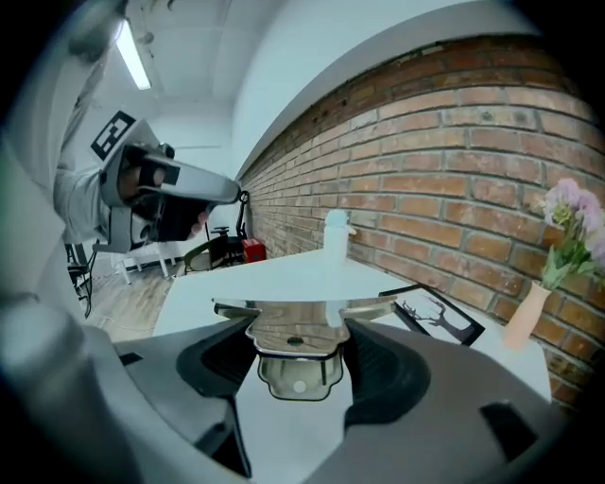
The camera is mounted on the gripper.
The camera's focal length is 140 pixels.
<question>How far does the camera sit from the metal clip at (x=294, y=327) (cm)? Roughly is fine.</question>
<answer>8</answer>
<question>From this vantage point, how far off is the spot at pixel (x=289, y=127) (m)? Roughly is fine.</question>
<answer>0.74</answer>
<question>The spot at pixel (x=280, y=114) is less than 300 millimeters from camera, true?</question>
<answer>No.</answer>
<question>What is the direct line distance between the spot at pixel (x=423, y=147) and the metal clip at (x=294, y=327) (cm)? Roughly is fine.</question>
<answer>46</answer>
